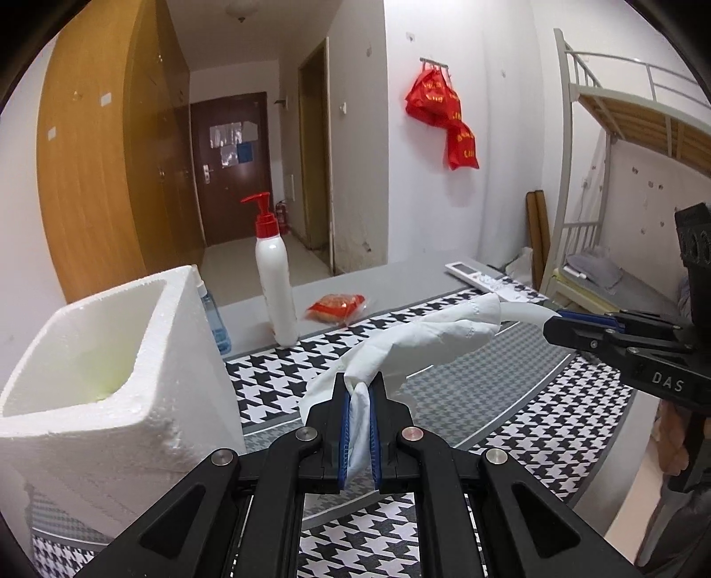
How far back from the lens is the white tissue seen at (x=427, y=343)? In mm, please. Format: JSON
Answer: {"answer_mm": 119}
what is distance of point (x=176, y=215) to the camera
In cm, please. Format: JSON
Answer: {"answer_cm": 177.8}
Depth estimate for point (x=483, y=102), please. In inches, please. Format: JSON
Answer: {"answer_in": 48.6}
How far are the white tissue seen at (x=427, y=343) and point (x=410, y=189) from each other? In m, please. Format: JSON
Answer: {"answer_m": 1.408}
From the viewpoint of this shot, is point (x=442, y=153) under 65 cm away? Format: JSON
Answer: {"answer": false}
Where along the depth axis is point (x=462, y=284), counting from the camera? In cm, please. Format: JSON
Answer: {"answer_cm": 50.3}
